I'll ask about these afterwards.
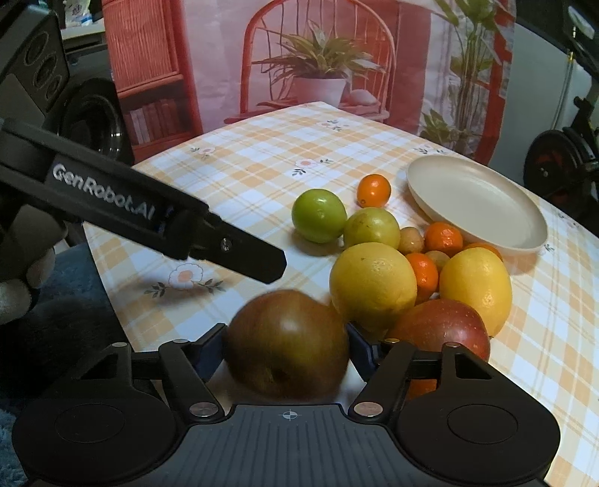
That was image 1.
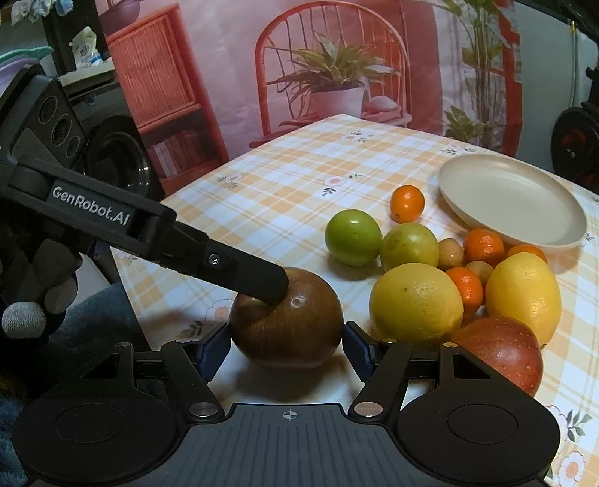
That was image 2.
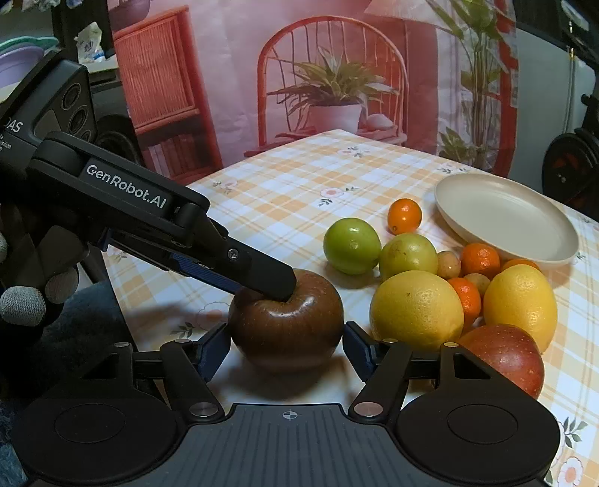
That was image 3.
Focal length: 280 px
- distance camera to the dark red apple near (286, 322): 117 mm.
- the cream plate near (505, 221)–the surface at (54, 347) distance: 481 mm.
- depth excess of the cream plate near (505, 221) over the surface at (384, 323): 106 mm.
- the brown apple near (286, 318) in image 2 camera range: 118 mm.
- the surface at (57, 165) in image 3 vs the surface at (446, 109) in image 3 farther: The surface at (446, 109) in image 3.
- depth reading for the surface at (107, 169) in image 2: 942 mm.
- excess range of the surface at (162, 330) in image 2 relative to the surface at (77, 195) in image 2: 149 mm.
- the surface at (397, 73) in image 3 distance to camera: 580 mm.
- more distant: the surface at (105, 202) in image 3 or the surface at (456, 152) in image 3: The surface at (456, 152) in image 3.
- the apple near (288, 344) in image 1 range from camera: 102 mm.
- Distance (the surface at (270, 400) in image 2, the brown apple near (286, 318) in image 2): 78 mm.
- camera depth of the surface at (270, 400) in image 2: 162 mm.
